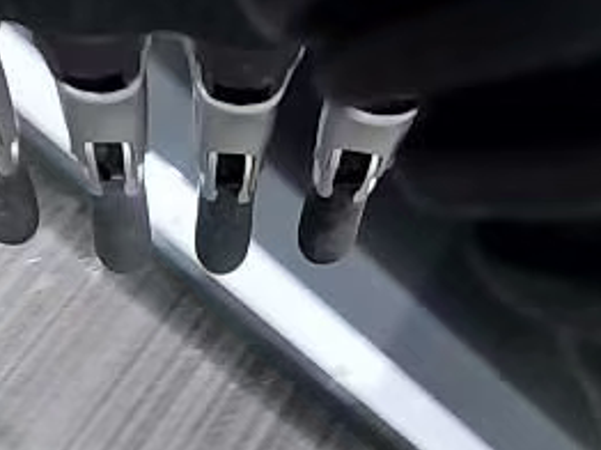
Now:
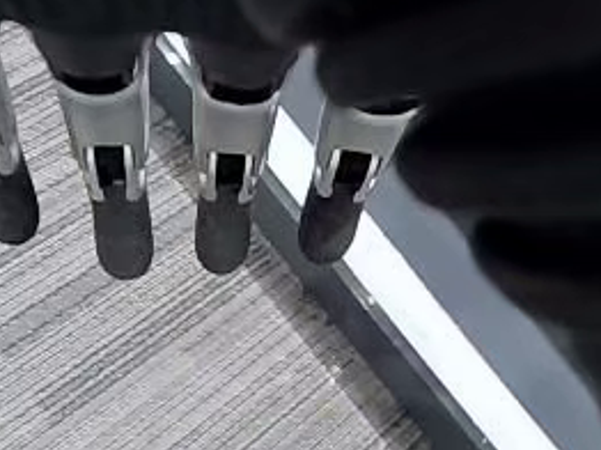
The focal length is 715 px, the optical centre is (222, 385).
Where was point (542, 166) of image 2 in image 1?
on the gripper
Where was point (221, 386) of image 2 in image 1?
out of view
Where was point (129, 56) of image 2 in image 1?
on the gripper
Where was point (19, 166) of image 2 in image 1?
on the gripper
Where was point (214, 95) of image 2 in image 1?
on the gripper
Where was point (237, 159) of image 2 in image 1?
on the gripper
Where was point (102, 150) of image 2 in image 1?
on the gripper
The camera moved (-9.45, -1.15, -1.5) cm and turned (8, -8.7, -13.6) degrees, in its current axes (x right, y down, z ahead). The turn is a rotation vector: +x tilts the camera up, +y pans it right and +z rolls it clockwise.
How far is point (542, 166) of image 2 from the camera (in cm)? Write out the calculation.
Match in image 1: it moves with the camera, so can't triangulate
Depth ≈ 6.2 cm
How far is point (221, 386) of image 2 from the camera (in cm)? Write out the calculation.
Match in image 1: out of view, so can't triangulate
Depth ≈ 57.8 cm
